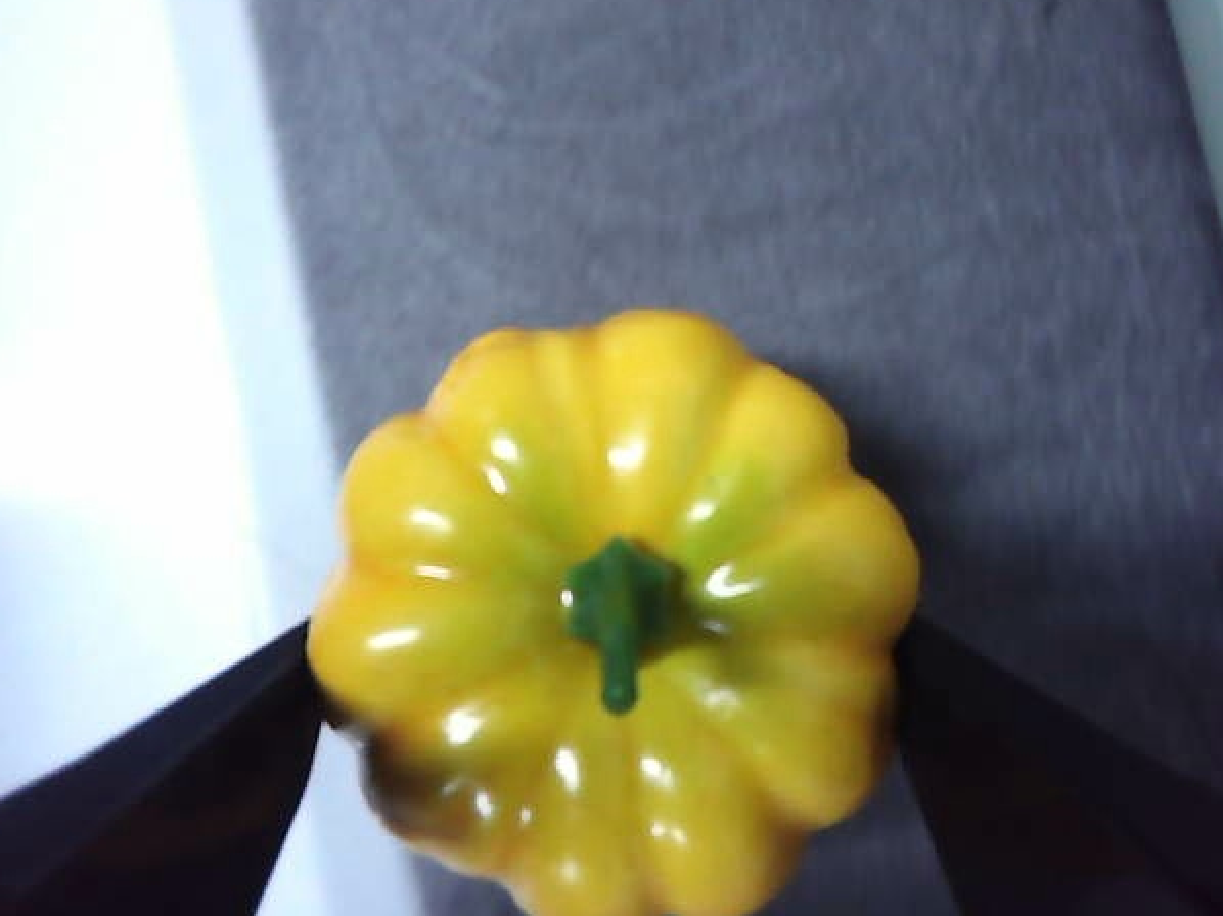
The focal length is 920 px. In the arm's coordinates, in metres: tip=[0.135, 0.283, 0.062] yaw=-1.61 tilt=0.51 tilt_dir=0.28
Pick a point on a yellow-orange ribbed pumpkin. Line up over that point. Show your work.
Yellow-orange ribbed pumpkin: at (610, 614)
Where the gripper would land: (612, 645)
Offset right in the picture ≈ 0.004 m
Offset up in the picture ≈ 0.007 m
Picture right, in the arm's axes = (cos(yaw), sin(yaw)) = (cos(-1.61), sin(-1.61)) = (-0.039, -0.999)
Picture up, in the arm's axes = (-sin(yaw), cos(yaw)) = (0.999, -0.039)
Move = offset right * picture right + offset up * picture up = 0.004 * (-0.039, -0.999) + 0.007 * (0.999, -0.039) = (0.007, -0.004) m
Goal = tip + move = (0.135, 0.283) + (0.007, -0.004) = (0.142, 0.279) m
Length of the move = sqrt(0.007^2 + (-0.004)^2) = 0.008 m
Lined up already (within 0.02 m)? 0.008 < 0.02, so yes
